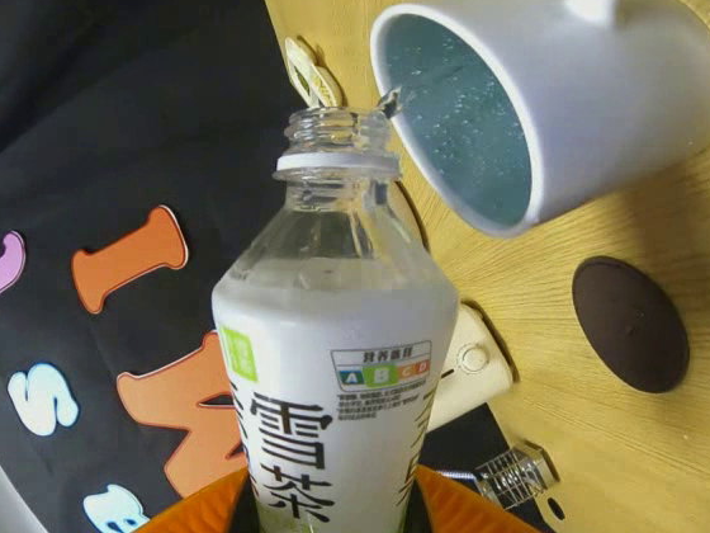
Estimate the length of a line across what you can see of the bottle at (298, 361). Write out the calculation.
Physical span ≈ 5.0 cm
Edges: (221, 345), (435, 391)
Span in the image = √((435 − 221)² + (391 − 345)²) = 219 px
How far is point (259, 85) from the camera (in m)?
0.84
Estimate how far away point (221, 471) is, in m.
0.77
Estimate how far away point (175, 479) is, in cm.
78.8
